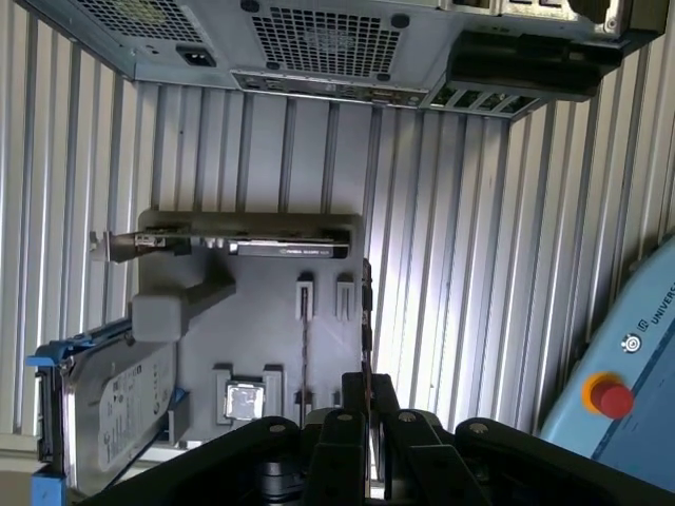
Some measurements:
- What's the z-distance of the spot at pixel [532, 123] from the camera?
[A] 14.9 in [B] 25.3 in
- A
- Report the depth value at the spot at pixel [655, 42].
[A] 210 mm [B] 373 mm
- B
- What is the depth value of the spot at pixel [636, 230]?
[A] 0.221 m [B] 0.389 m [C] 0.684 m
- B
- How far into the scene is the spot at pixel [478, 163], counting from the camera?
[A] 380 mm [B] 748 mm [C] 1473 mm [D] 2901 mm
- A
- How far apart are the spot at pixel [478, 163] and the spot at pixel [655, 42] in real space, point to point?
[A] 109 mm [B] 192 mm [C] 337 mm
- B
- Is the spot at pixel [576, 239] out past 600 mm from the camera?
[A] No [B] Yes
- A
